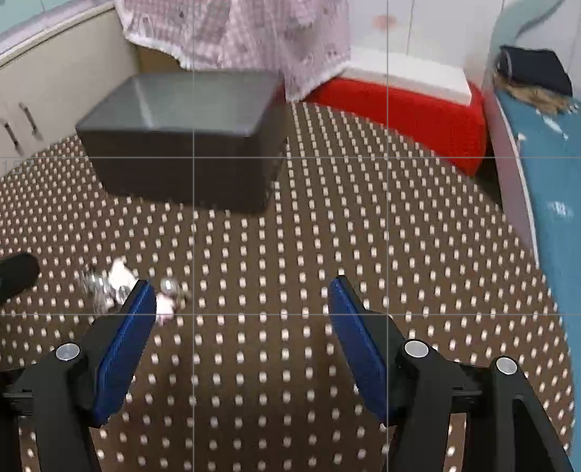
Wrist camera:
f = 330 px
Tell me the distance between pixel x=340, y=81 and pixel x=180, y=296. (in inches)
approximately 46.7 inches
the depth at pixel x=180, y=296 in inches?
approximately 7.3 inches
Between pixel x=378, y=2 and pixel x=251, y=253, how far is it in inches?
approximately 56.2 inches
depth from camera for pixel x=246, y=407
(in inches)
approximately 5.9 inches
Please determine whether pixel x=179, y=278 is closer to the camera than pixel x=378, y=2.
yes
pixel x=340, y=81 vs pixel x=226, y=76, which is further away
pixel x=340, y=81
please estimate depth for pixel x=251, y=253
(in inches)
approximately 8.3 inches
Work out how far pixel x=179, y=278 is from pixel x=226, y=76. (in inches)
approximately 6.2 inches
